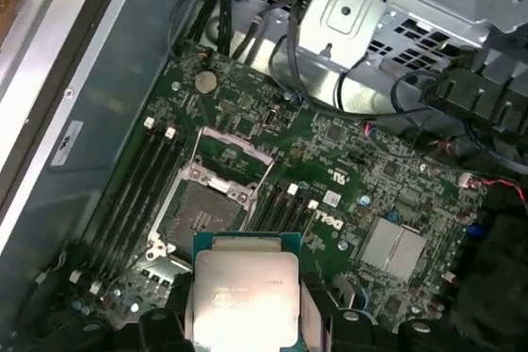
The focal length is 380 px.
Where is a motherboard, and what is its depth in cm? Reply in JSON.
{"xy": [228, 152], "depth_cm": 33.4}
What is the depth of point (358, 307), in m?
0.258
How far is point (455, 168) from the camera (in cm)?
32.5
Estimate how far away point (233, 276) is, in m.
0.150
